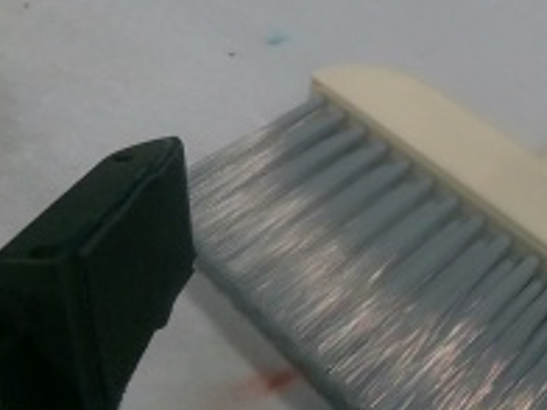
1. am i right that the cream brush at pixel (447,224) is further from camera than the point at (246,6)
No
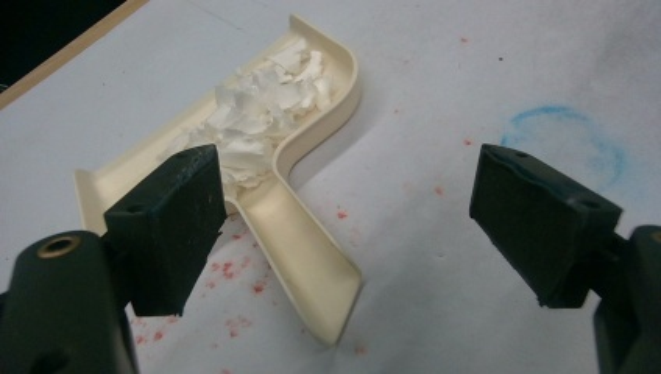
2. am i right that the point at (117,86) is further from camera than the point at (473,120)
Yes
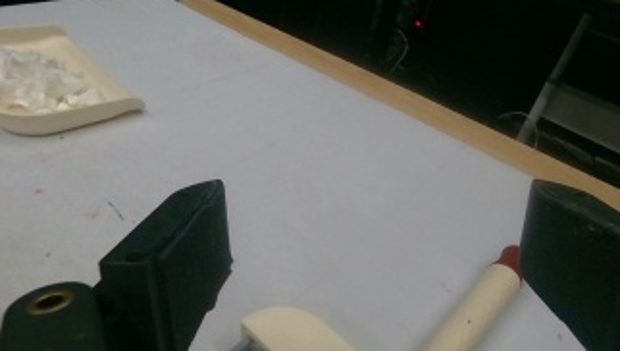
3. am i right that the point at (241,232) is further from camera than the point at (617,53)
No
